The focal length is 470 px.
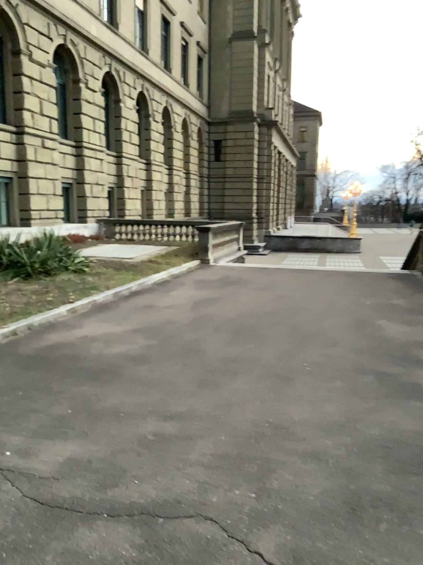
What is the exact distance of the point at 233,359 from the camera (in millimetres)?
4883

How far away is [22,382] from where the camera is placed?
13.4ft

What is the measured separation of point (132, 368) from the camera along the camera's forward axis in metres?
4.46

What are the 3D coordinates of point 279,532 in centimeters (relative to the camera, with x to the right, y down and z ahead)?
(34, 126, 231)

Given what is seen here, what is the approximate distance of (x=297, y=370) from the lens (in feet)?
15.2

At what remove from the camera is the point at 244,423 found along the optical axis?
3.45m

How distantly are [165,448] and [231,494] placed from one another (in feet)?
2.02

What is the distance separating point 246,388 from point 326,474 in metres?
1.38

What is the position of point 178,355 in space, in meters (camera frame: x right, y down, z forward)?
(-0.34, 0.83, 4.92)

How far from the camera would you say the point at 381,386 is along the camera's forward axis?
428 centimetres

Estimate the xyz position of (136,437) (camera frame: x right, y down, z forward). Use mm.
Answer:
(-499, 1083, 3166)

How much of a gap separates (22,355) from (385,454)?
3525 mm

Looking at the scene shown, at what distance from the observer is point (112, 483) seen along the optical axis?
2.64m

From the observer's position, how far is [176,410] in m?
3.61

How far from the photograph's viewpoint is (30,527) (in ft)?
7.40

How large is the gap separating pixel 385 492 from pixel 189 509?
113 cm
